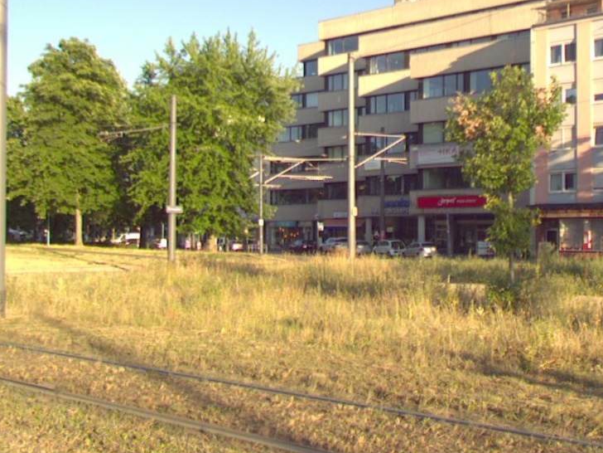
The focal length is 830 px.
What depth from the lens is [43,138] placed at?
63559 mm

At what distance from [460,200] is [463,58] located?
11.6m

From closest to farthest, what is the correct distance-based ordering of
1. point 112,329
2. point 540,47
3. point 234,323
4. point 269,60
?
point 112,329 → point 234,323 → point 540,47 → point 269,60

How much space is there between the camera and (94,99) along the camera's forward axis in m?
65.3

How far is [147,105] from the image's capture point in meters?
58.6

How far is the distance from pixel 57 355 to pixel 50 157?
180 ft

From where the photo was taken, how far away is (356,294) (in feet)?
65.7

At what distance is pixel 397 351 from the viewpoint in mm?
10891

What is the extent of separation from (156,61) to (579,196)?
30918 mm

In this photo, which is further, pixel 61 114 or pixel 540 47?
pixel 61 114

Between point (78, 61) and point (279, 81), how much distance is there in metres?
16.5

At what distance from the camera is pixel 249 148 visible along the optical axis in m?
60.3

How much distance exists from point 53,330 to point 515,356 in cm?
755

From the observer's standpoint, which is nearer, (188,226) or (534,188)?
(534,188)

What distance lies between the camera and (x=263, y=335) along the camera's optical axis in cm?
1242

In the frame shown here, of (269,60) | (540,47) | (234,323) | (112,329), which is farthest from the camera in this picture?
(269,60)

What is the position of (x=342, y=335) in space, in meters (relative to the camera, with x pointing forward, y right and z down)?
(12.46, 0.63, 1.60)

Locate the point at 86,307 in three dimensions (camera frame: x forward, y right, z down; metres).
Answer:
(18.46, -4.73, 1.72)

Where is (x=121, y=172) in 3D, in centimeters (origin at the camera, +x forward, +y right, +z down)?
(6823, -1472, -436)

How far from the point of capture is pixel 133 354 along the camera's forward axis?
36.1 feet

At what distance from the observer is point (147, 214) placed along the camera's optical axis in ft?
224

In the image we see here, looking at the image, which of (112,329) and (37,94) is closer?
(112,329)

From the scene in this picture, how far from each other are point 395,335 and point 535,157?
196 inches
